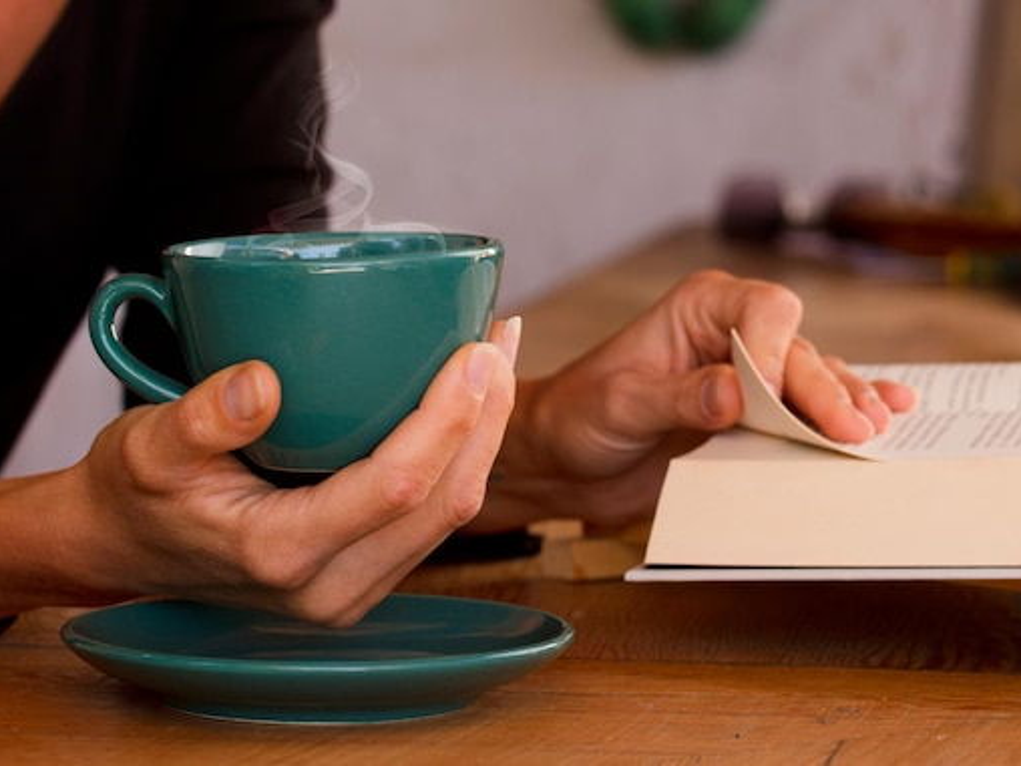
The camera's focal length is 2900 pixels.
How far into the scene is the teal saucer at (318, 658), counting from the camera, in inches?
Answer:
36.1 inches
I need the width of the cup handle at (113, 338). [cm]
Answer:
2.6 centimeters
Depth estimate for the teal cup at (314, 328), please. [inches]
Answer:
33.4 inches
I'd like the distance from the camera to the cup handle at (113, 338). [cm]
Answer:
89.6 centimeters
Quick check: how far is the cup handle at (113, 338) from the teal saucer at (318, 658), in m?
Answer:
0.119 meters
